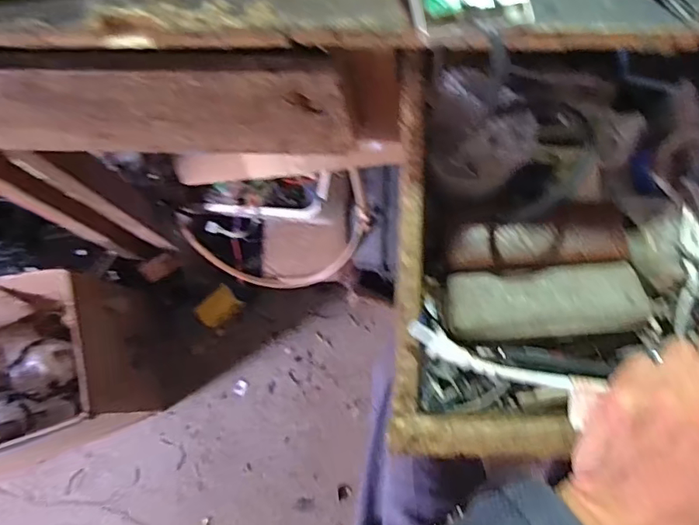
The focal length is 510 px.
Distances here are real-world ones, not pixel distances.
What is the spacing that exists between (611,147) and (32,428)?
999 millimetres

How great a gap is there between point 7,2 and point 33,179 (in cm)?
53.4

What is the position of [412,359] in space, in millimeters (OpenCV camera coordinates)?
(42, 58, 325)

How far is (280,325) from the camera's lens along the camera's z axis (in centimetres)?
112.4

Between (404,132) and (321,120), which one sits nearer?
(404,132)

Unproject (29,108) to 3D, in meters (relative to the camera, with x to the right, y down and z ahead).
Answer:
(-0.269, -0.137, 0.460)

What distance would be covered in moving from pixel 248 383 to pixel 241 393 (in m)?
0.023

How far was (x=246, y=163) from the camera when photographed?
77.2 centimetres

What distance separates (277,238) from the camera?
0.946m

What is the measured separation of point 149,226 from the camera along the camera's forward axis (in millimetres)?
883

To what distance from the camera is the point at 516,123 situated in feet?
1.221

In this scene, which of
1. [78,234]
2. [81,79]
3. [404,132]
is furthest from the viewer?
[78,234]

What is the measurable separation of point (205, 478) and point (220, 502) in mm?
53

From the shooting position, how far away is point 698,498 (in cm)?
24.1

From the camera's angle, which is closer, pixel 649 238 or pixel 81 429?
pixel 649 238

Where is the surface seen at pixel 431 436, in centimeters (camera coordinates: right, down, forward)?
(5.1, 9.9, 31.0)

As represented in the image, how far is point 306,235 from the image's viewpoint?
3.131 feet

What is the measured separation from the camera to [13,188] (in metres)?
0.789

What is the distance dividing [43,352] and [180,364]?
22.3 cm

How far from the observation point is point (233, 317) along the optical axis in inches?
43.68

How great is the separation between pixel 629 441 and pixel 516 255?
165 mm

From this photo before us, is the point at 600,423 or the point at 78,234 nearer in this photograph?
the point at 600,423

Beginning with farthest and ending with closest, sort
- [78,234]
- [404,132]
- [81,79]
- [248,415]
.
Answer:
[248,415] → [78,234] → [81,79] → [404,132]
